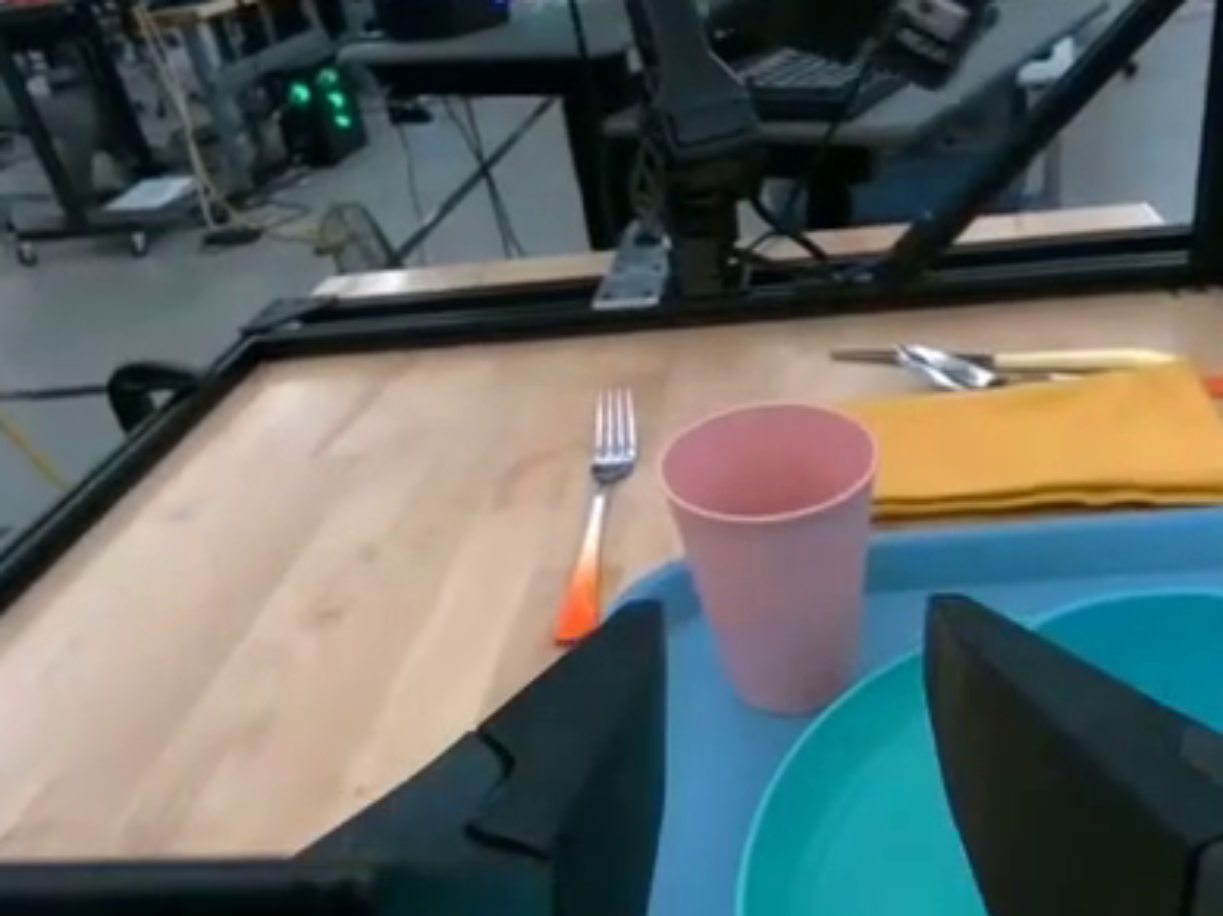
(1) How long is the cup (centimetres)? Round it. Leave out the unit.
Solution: 12
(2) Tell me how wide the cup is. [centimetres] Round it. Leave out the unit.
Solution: 7
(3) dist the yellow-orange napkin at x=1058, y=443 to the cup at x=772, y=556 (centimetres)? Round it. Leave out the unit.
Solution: 25
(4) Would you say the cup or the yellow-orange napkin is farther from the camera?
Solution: yellow-orange napkin
